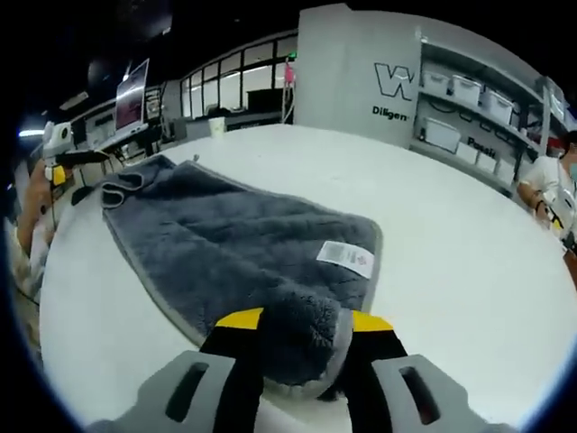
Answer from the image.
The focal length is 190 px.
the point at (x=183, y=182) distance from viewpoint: 23.7 centimetres
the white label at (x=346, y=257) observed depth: 16.9 centimetres
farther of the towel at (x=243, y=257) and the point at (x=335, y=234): the point at (x=335, y=234)
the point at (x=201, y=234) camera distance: 17.7 centimetres
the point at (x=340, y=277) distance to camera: 14.9 centimetres
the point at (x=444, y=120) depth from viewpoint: 150.2 centimetres
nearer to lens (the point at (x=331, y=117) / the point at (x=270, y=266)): the point at (x=270, y=266)
